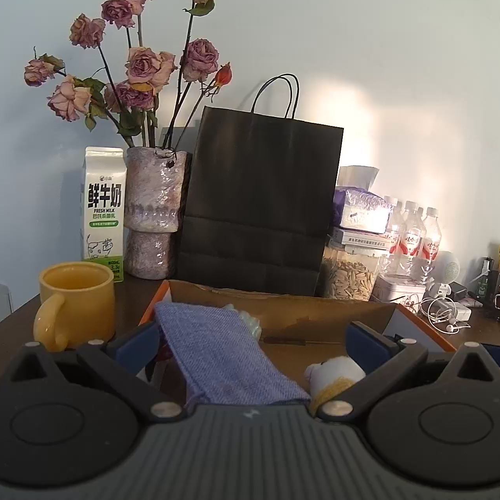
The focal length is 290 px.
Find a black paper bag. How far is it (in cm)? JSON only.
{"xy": [264, 175], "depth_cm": 49.8}
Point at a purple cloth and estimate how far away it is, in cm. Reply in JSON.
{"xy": [225, 366], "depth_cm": 21.1}
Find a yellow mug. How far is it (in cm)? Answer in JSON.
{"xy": [77, 294], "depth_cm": 26.7}
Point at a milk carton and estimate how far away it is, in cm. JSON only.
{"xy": [105, 168], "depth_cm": 42.5}
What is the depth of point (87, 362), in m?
0.073
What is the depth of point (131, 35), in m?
0.495
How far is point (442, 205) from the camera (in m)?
0.627
